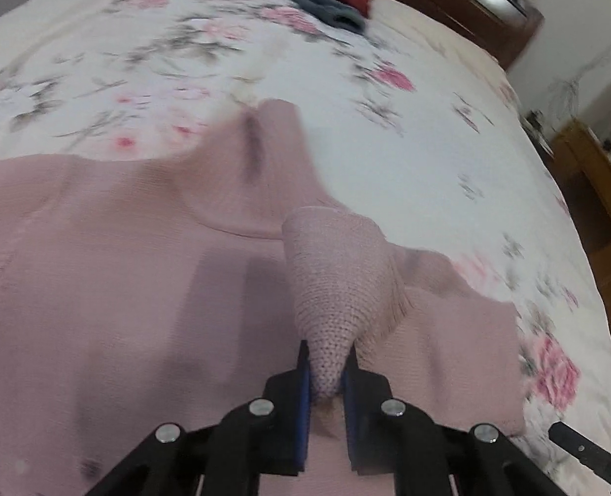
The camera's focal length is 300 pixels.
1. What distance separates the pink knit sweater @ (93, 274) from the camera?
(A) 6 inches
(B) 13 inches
(A) 6 inches
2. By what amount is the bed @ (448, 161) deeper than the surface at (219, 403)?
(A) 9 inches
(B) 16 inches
(A) 9 inches
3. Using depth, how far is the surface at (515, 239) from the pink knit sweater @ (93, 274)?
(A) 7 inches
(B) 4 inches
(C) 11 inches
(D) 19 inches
(D) 19 inches
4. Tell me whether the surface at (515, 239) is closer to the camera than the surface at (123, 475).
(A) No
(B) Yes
(A) No
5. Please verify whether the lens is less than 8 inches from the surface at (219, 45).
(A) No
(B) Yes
(A) No
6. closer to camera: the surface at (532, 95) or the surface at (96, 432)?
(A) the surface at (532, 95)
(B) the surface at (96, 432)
(B) the surface at (96, 432)
